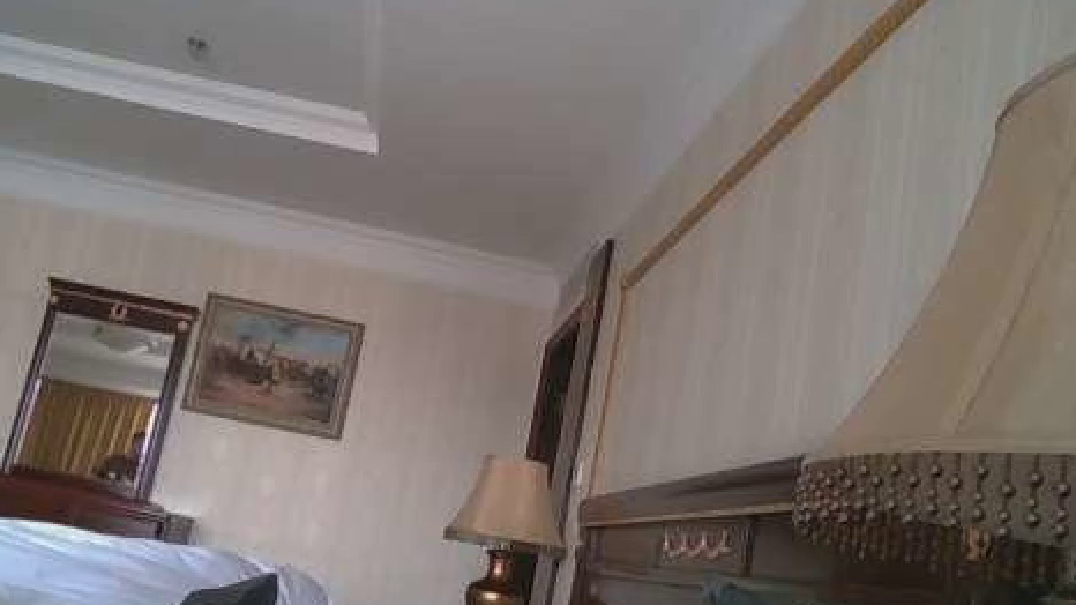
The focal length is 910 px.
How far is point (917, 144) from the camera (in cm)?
132.6
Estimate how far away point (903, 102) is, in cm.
139.2
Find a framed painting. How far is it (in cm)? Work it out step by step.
Position in the image: (271, 366)
Edges: (196, 351), (352, 382)
Size in pixels = sqrt((352 - 196)^2 + (382 - 351)^2) = 159 px
Real size ≈ 76.8 cm
Distance from the camera = focal length * real size / size in pixels = 910 * 76.8 / 159 = 439.5 cm
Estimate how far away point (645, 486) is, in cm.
217.4
